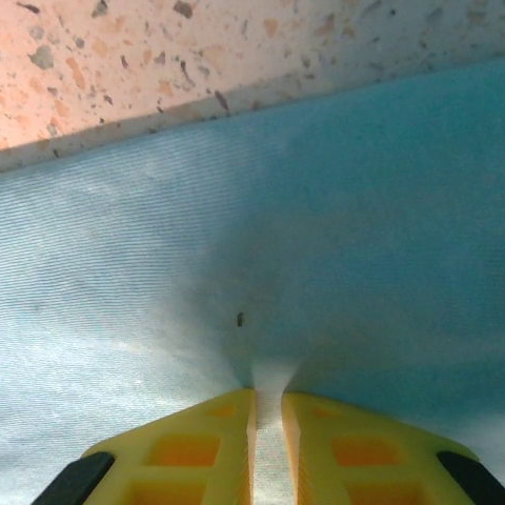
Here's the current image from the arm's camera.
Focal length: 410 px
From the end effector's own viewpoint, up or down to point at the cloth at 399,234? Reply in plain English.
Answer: Seen from the hand camera, aiming at the cloth at 399,234 calls for a shift up.
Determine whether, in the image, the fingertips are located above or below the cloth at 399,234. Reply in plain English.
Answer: In the image, the fingertips are below the cloth at 399,234.
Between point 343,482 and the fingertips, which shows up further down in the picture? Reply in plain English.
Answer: In the picture, point 343,482 appears further down.
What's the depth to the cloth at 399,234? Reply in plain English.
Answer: The picture puts the cloth at 399,234 at a depth of 6.1 cm.
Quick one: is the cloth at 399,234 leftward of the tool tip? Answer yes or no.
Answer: no
